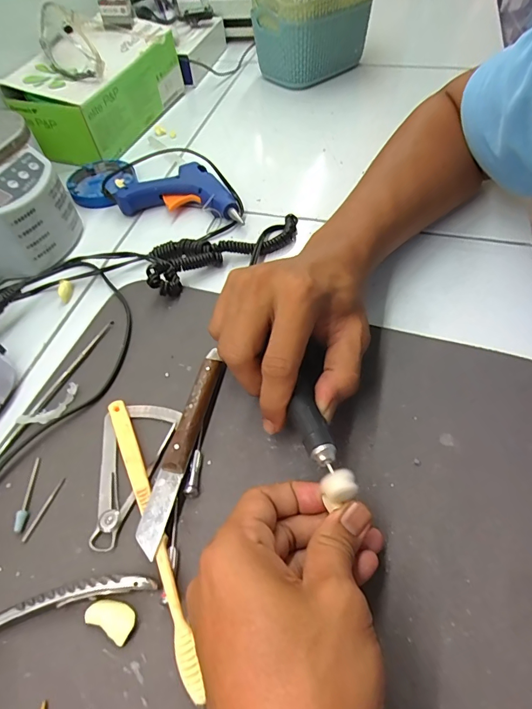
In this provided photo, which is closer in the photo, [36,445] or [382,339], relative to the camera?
[36,445]

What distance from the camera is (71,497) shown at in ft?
0.900

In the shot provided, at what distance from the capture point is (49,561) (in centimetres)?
25.1

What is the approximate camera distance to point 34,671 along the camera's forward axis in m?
0.217

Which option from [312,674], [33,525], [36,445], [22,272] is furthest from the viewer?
[22,272]

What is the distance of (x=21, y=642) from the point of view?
22.3 centimetres

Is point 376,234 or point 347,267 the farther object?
point 376,234

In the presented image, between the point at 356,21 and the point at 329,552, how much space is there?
28.04 inches

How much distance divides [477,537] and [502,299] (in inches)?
8.14

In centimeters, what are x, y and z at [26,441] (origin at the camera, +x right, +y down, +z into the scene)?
(-17.1, 6.2, 29.7)

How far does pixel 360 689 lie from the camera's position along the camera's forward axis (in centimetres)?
15.0

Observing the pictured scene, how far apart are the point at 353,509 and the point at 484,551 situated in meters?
0.087

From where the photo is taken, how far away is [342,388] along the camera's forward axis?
264 mm

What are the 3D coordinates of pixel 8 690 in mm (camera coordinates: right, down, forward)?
(-132, 173, 214)

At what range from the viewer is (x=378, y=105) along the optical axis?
590 millimetres

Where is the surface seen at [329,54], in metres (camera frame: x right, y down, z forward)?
(0.092, -0.437, 0.606)

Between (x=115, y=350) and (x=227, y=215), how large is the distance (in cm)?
18.6

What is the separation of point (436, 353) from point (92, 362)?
0.273 metres

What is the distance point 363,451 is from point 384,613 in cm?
9.3

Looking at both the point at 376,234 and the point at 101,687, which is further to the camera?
the point at 376,234

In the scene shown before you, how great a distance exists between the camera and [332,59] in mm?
617

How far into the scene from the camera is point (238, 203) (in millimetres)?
439

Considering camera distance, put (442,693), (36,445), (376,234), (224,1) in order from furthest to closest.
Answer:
(224,1)
(376,234)
(36,445)
(442,693)
